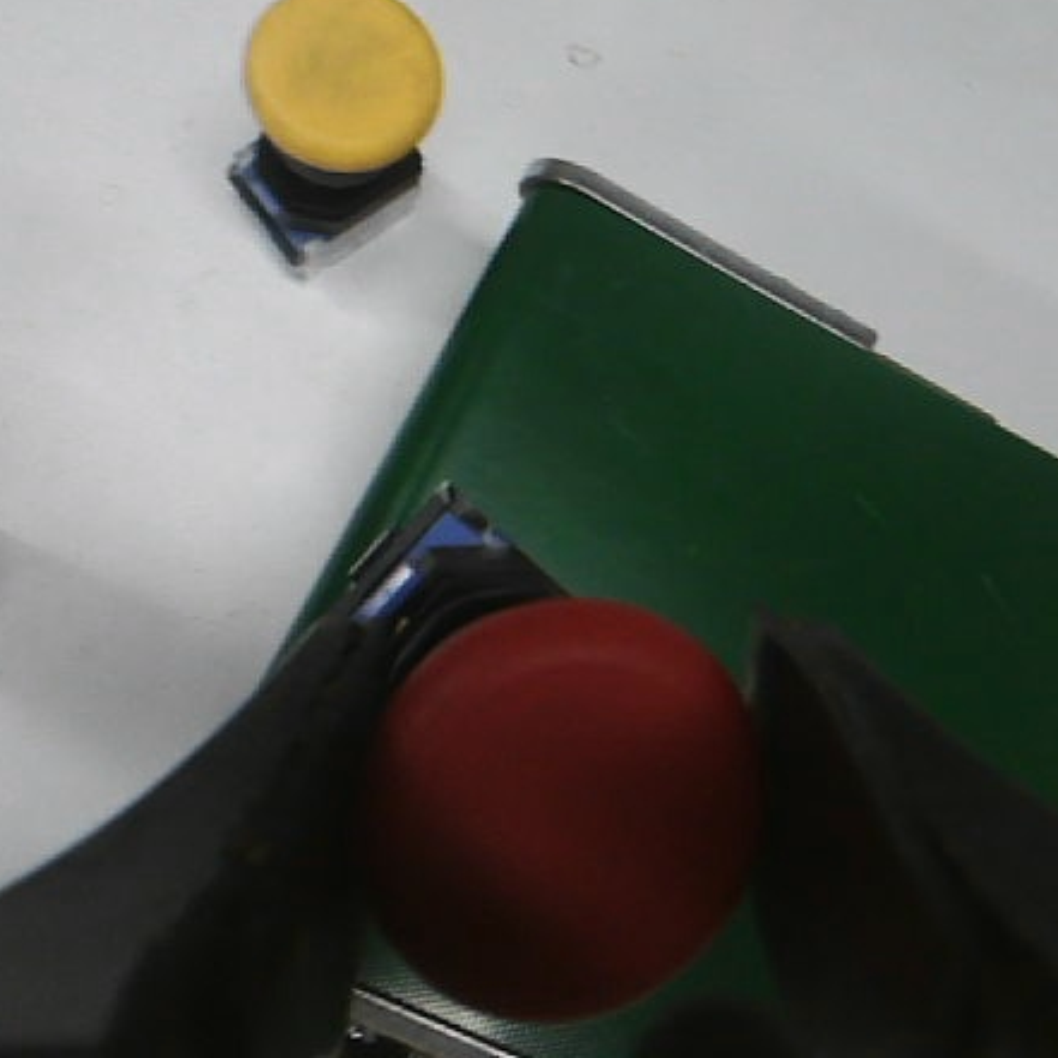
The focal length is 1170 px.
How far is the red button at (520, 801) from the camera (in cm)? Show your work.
Physical size ≈ 3.6 cm
Edge pixels: (367, 775), (753, 842)
Size in the image = √((753 - 367)² + (842 - 775)²) = 392 px
Depth = focal length · physical size / size in the image = 1170 · 3.6 / 392 = 10.7 cm
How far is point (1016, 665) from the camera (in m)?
0.245
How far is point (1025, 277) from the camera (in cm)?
34.4
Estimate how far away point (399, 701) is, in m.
0.109
